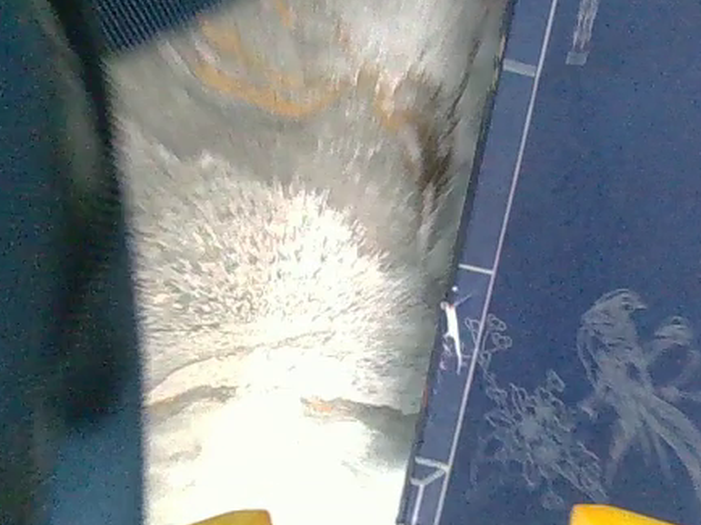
Q1. What's nearer the camera in this picture, the point at (142, 196) or the point at (414, 291)?
A1. The point at (142, 196)

Q2. Depth reading at the point at (422, 15), in centimeters? A rough figure will do.
A2. 17 centimetres

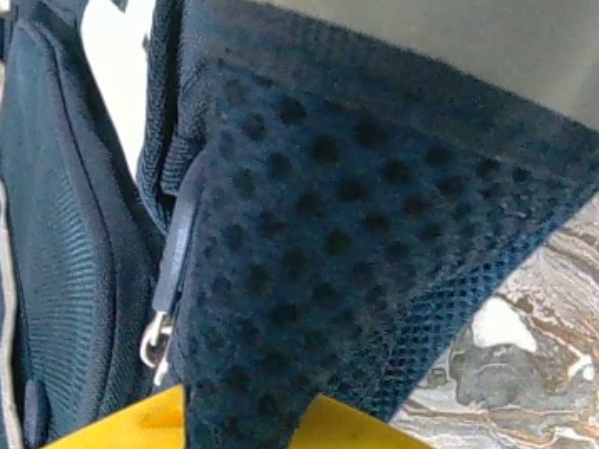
Q3. What's nearer the camera in this picture, the point at (330, 190) or the point at (594, 340)?
A3. The point at (330, 190)

Q4. Depth reading at the point at (87, 14), in centimeters? A rough figure will do.
A4. 22 centimetres

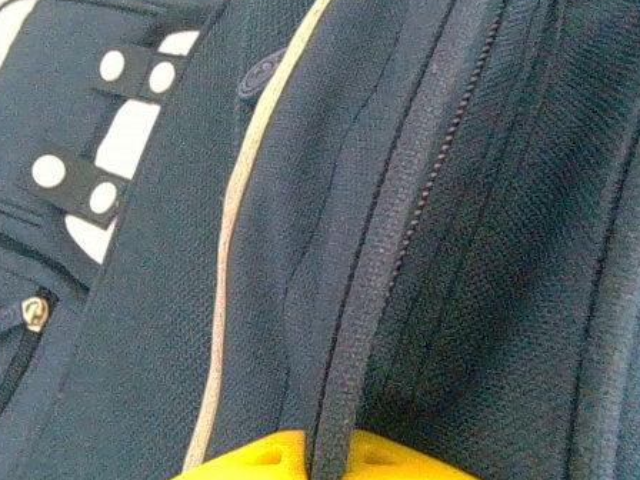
Q5. What's nearer the camera in this picture, the point at (90, 62) or the point at (425, 363)?
A5. The point at (425, 363)

Q6. Depth reading at the point at (522, 20), in centimeters? A rough figure will do.
A6. 9 centimetres

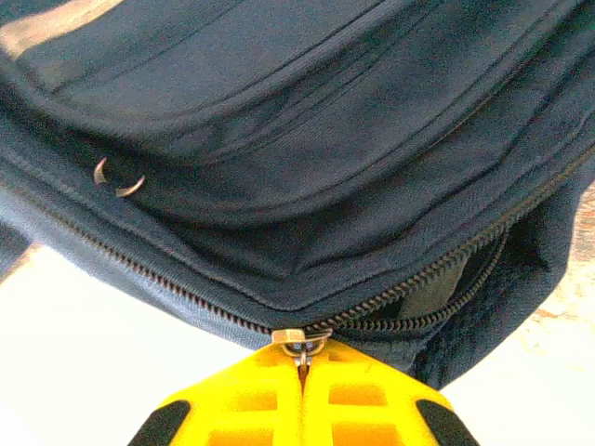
Q7. What's nearer the camera in this picture, the point at (124, 417) or the point at (495, 309)?
A7. The point at (495, 309)

Q8. Depth reading at the point at (36, 319), in centimeters? A rough figure will do.
A8. 21 centimetres

